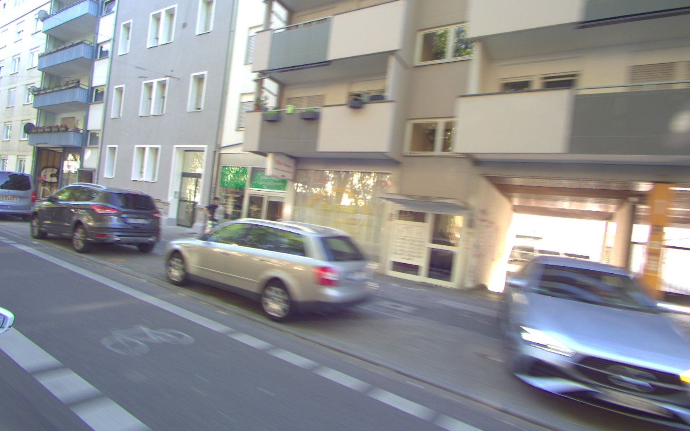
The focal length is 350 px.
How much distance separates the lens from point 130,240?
8979 mm

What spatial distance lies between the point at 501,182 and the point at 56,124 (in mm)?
32010

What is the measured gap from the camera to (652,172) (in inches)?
318

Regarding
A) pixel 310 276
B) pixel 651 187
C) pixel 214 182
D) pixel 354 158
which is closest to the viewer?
pixel 310 276

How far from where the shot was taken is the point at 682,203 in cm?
1032

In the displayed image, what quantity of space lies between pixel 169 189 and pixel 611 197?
58.9 ft

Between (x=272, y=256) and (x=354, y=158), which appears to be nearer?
(x=272, y=256)

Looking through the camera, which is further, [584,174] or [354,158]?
[354,158]

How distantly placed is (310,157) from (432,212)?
194 inches

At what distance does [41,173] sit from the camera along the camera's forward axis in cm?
2670

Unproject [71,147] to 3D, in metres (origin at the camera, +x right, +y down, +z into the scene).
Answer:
(-17.75, -4.81, 22.86)

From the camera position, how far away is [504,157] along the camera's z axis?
9176 mm

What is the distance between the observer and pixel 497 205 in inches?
501

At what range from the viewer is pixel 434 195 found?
10.7 metres

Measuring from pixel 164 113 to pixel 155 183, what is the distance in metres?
3.42

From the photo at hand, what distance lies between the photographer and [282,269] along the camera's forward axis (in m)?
5.37

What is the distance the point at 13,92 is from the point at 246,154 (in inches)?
1150

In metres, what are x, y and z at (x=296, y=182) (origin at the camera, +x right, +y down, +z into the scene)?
(-1.91, -1.56, 13.51)

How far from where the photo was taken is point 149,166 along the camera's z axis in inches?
731

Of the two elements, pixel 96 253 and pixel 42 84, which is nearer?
pixel 96 253

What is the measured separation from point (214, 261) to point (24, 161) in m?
32.5

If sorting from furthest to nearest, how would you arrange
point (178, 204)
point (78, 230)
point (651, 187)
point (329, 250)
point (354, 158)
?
1. point (178, 204)
2. point (354, 158)
3. point (78, 230)
4. point (651, 187)
5. point (329, 250)

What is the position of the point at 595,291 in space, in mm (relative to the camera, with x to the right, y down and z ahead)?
(3725, 958, 5311)
